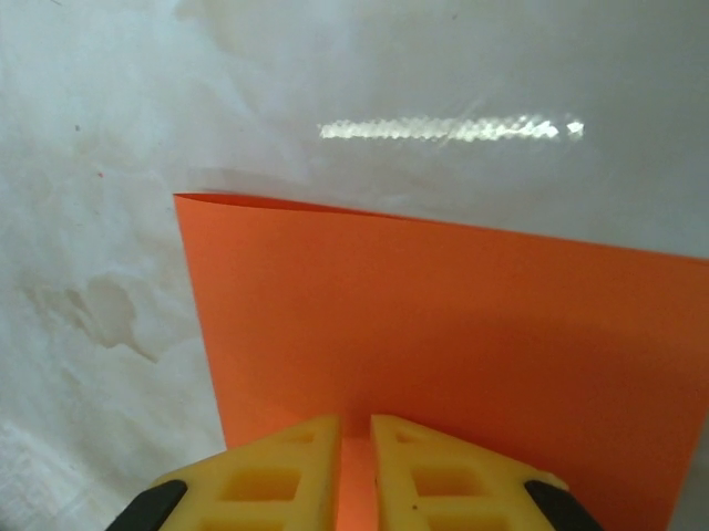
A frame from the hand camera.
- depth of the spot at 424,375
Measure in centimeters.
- 8 centimeters
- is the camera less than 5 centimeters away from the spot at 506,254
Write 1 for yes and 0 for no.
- 0
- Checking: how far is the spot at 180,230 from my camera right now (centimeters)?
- 10 centimeters
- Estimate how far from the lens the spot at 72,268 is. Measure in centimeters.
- 14 centimeters
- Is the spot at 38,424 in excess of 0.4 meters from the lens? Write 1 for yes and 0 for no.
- 0
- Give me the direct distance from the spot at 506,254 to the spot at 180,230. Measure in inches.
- 3 inches
